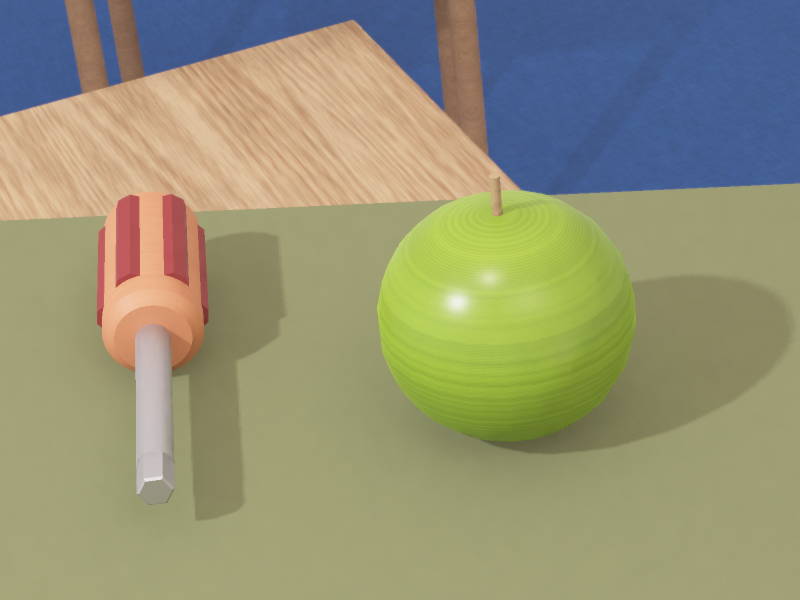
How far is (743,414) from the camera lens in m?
0.584

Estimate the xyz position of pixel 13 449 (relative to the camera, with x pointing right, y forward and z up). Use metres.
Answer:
(-0.095, 0.601, -0.037)

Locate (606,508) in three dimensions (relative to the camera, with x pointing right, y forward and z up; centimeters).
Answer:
(4.7, 55.8, -4.8)

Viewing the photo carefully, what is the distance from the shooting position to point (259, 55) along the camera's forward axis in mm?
1453

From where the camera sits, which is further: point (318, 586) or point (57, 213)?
point (57, 213)

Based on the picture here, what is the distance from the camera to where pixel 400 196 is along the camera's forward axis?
1.298 metres

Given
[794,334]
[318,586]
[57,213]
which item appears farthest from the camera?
[57,213]

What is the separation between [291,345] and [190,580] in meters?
0.094

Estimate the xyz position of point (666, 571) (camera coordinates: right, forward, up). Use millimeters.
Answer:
(59, 538, -60)

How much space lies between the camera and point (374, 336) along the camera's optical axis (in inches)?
24.70

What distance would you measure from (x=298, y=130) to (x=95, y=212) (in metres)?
0.130

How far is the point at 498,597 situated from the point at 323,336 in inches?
4.61

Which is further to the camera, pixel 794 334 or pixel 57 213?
pixel 57 213

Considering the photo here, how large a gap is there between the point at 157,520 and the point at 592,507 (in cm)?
10.2

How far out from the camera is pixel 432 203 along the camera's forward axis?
2.234 feet

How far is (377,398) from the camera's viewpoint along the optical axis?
1.981 ft

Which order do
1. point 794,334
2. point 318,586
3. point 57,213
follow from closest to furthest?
1. point 318,586
2. point 794,334
3. point 57,213

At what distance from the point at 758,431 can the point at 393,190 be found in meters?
0.737

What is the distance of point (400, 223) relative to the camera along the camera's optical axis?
26.51 inches

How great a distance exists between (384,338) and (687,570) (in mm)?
90

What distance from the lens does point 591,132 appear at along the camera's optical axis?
9.568ft

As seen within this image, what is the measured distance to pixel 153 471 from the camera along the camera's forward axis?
1.829 feet

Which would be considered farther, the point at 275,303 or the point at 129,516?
the point at 275,303
